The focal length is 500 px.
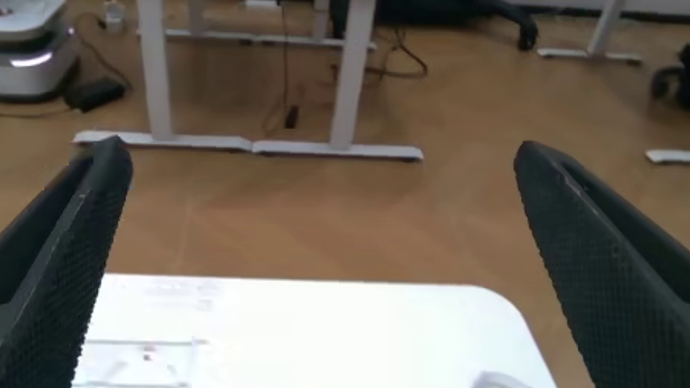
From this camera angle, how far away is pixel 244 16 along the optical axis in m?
2.686

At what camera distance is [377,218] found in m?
1.509

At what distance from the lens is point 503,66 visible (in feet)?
8.329

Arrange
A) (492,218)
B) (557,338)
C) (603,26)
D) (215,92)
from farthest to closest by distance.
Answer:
1. (603,26)
2. (215,92)
3. (492,218)
4. (557,338)

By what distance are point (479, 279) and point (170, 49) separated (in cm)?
170.0

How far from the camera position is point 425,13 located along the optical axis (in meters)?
2.784

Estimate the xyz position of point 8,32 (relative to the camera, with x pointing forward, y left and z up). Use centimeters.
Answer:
(155.0, 114.7, 55.0)

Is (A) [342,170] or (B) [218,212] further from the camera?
(A) [342,170]

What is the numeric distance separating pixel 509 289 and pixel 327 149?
2.343ft

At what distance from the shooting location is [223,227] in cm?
137.8

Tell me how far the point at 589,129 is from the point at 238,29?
1692 millimetres

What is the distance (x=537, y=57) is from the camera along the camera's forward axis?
2681 mm

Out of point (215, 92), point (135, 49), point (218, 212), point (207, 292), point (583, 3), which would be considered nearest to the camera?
point (207, 292)

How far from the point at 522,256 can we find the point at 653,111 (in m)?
1.338

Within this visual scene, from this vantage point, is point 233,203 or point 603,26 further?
point 603,26

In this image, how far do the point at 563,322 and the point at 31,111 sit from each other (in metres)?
1.819

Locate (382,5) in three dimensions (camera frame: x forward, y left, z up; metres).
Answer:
(2.728, -0.200, 1.033)

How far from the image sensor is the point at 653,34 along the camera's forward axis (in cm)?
320.0

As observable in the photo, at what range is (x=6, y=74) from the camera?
162.7 cm

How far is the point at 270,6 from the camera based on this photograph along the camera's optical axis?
2.837m

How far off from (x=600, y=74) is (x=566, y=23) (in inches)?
29.46

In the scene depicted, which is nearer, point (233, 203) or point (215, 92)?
point (233, 203)

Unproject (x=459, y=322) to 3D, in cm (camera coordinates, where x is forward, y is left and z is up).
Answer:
(33.7, -7.3, -8.3)
